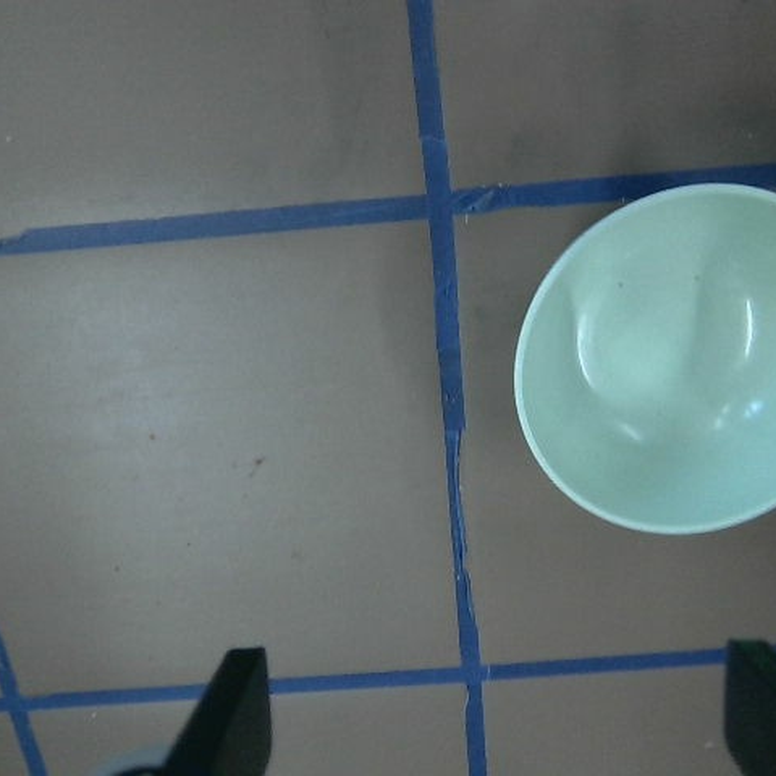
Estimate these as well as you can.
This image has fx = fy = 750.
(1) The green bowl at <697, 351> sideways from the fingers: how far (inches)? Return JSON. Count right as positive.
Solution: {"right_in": 4.1}
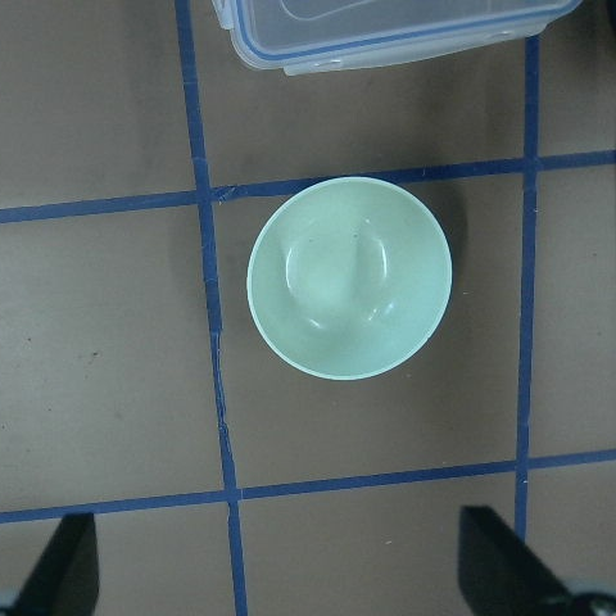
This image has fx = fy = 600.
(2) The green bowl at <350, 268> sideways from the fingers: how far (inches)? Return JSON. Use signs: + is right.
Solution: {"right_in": 3.1}
